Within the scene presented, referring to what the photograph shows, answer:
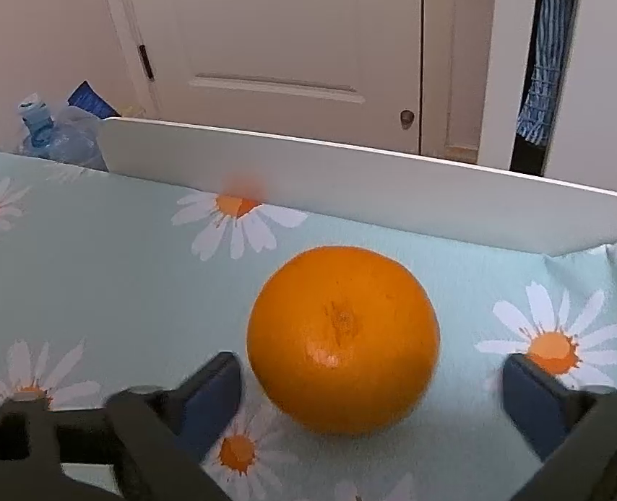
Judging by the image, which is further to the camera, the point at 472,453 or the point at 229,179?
the point at 229,179

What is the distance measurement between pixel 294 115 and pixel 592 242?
1236 millimetres

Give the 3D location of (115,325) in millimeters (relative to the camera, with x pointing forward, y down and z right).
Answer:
(209, 31, -79)

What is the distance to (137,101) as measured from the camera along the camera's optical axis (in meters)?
1.493

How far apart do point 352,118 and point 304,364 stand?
1.218 m

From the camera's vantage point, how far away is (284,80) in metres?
1.289

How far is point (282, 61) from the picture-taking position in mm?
1242

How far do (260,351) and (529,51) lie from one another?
0.582ft

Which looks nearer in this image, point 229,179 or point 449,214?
point 449,214

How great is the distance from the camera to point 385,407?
0.484 ft

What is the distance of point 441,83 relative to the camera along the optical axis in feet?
3.717

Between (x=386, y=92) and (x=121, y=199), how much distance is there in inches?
41.31

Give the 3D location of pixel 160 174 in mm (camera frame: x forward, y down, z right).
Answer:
(253, -36, -72)

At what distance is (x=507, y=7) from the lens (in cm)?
20.5

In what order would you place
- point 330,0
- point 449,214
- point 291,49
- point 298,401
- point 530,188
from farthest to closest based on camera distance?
point 291,49 > point 330,0 > point 449,214 > point 530,188 > point 298,401

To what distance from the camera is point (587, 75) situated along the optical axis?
21.1 cm

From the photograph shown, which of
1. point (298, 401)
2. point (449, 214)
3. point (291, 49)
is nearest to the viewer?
point (298, 401)

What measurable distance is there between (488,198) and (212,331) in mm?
116

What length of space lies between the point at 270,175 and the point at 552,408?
0.156 meters

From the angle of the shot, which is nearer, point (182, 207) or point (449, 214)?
point (449, 214)

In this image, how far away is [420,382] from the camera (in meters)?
0.151

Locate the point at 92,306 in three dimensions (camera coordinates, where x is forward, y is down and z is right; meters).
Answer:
(0.216, 0.024, -0.092)

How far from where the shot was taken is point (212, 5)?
3.870 ft
